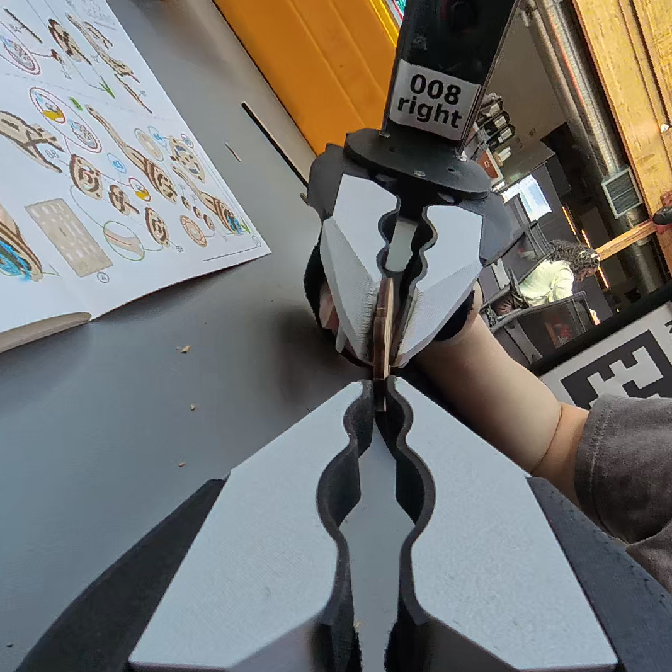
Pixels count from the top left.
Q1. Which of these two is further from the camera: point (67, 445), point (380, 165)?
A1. Point (380, 165)

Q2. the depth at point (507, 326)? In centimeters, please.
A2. 295.8 centimeters

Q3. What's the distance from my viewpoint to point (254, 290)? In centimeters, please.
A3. 26.8 centimeters

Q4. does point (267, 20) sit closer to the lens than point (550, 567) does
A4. No

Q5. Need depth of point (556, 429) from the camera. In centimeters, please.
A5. 43.8 centimeters

